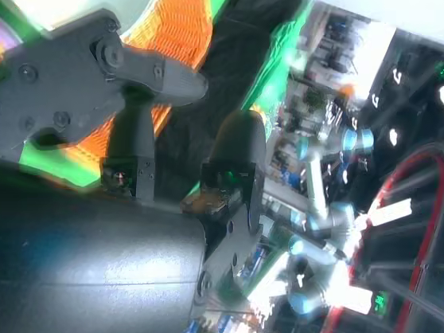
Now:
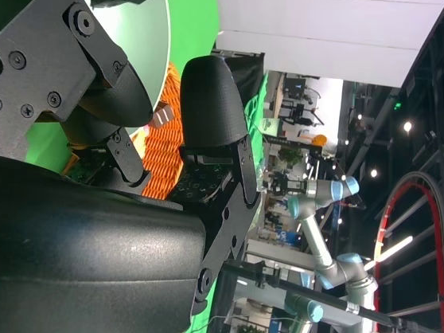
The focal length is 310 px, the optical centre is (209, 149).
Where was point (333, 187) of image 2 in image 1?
[346, 135]
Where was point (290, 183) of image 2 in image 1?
[305, 122]
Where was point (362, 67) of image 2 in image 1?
[421, 16]
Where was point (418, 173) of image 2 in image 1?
[439, 145]
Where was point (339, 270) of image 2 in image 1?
[329, 216]
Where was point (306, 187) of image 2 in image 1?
[319, 129]
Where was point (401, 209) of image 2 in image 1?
[409, 176]
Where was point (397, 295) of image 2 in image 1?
[377, 251]
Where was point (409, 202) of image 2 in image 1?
[420, 171]
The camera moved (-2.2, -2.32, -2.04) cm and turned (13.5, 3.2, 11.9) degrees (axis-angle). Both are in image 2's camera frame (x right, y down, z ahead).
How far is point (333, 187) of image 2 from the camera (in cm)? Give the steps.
Match in image 1: (346, 135)
Lens distortion: small
With the camera's turn undone = (346, 135) rotated by (-13.5, -3.2, -11.9) degrees = (328, 182)
Shift in x = 328 - 333 = -5 px, too small to triangulate
Depth by eye: about 121.5 cm
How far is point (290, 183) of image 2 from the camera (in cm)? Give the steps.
Match in image 1: (305, 122)
Lens distortion: small
With the camera's turn undone = (305, 122) rotated by (-13.5, -3.2, -11.9) degrees = (286, 178)
Shift in y = 178 - 183 = -5 px, too small to triangulate
Depth by eye: about 125.7 cm
